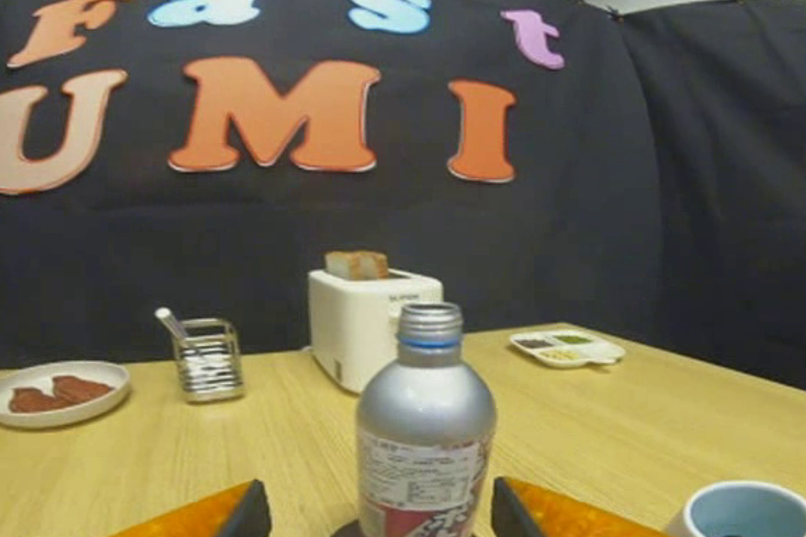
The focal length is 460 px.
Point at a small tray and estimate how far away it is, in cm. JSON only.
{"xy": [568, 349], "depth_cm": 62.3}
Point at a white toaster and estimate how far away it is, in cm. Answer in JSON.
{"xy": [362, 324], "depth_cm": 48.5}
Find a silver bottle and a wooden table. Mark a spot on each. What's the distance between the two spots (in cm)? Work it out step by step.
Silver bottle: pixel (425, 443), depth ≈ 19.0 cm
Wooden table: pixel (300, 438), depth ≈ 41.6 cm
Gap across the image ≈ 10.5 cm
Depth gap = 41.6 − 19.0 = 22.6 cm
Distance = √(gap across the image² + depth gap²) = √(10.5² + 22.6²) = 24.9 cm
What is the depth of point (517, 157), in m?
0.731
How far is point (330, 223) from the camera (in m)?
0.689
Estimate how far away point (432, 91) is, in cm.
66.1
